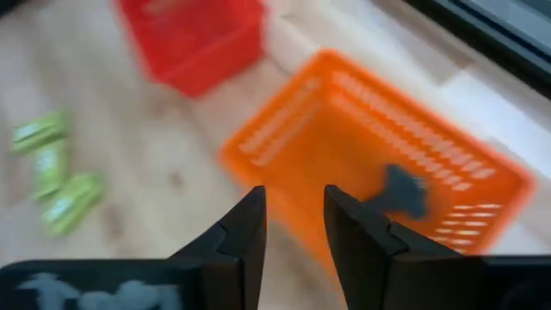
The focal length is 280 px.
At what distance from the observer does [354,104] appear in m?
0.221

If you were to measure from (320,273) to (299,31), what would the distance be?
0.753 feet

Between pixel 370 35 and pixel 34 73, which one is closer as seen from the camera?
pixel 370 35

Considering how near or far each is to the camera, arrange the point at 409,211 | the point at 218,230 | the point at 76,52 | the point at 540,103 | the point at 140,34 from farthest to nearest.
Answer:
the point at 76,52 > the point at 140,34 > the point at 540,103 > the point at 409,211 > the point at 218,230

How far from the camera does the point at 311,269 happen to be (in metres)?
0.207

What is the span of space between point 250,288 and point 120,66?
32.8 centimetres

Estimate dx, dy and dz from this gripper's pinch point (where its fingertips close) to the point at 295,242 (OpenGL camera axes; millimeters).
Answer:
(6, -49, -107)

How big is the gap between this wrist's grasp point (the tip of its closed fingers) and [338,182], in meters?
0.121

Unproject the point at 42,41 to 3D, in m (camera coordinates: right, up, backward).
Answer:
(-0.298, 0.146, -0.355)

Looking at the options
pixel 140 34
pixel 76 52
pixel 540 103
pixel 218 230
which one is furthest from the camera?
pixel 76 52

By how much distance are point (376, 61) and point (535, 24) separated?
0.137 metres

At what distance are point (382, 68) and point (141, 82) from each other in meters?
0.247

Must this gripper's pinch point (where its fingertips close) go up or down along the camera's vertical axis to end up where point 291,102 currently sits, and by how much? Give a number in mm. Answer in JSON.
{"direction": "up", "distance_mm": 58}

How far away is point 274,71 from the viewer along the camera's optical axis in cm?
27.5

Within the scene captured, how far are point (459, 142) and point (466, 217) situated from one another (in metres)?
0.048

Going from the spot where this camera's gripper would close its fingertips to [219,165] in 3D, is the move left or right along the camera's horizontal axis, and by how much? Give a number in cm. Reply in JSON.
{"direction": "left", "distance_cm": 6.0}

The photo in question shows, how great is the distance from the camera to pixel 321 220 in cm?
21.6

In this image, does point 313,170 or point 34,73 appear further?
point 34,73

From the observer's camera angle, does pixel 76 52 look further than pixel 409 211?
Yes

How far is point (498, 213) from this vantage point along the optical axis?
0.496 feet

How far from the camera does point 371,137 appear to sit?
22.8 centimetres

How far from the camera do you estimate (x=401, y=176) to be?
8.04 inches

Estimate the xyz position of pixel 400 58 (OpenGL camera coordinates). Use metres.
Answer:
(0.115, 0.088, -0.254)

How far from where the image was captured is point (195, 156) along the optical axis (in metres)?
0.258

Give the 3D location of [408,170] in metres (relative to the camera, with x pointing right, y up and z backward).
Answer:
(0.103, -0.011, -0.214)

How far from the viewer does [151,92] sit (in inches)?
11.55

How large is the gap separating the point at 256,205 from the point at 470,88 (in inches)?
9.30
